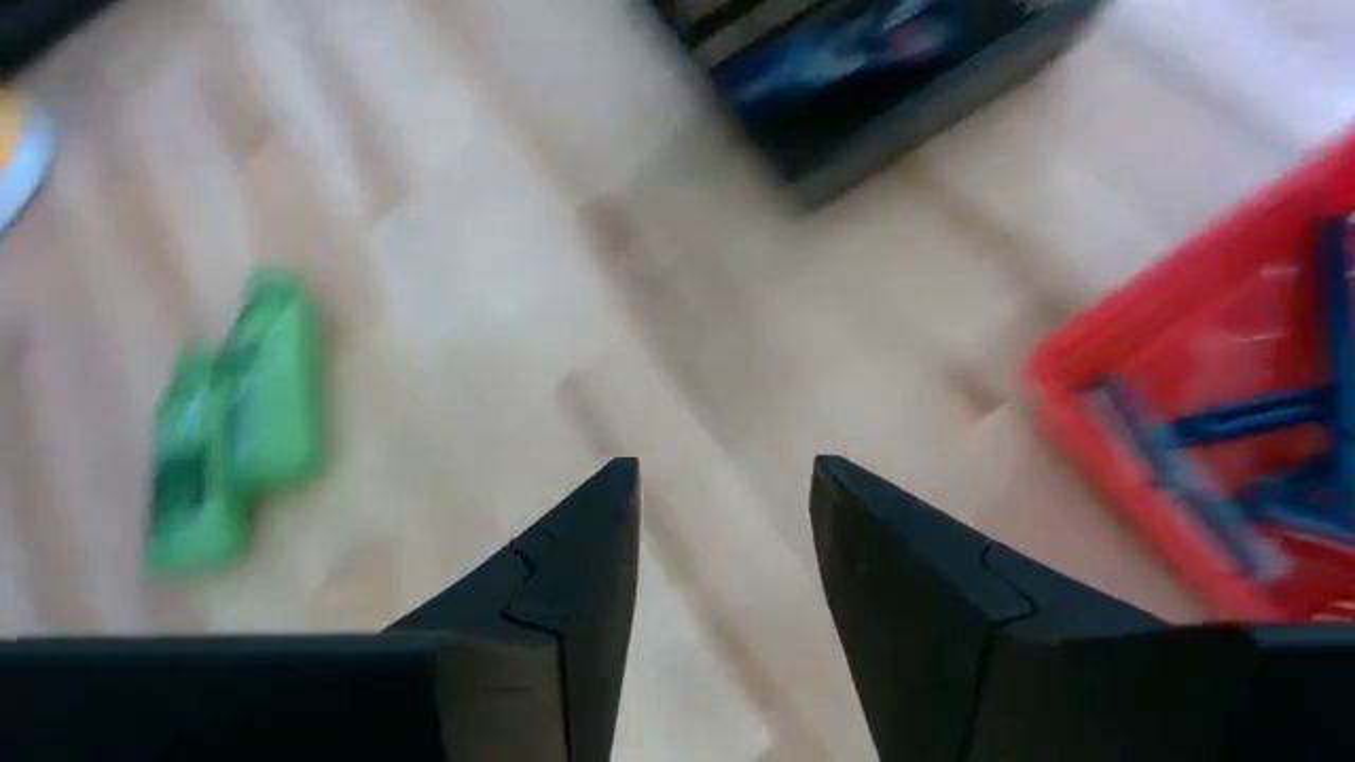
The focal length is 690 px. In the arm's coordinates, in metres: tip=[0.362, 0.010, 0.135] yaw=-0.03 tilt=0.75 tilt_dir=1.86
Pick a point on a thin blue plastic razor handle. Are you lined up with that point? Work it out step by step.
Thin blue plastic razor handle: at (1178, 477)
Going straight down, the gripper lands at: (821, 566)
Gap right in the image ≈ 0.107 m
Gap up in the image ≈ 0.022 m
Image right, in the arm's axes = (cos(yaw), sin(yaw)) = (cos(-0.03), sin(-0.03)) = (1.000, -0.030)
Image up, in the arm's axes = (-sin(yaw), cos(yaw)) = (0.030, 1.000)
Move = gap right × image right + gap up × image up = 0.107 × (1.000, -0.030) + 0.022 × (0.030, 1.000) = (0.108, 0.019) m
Goal = tip + move = (0.362, 0.010) + (0.108, 0.019) = (0.470, 0.029) m
Length of the move = √(0.108² + 0.019²) = 0.110 m
Lined up (within 0.02 m)? 0.110 ≥ 0.02, so no
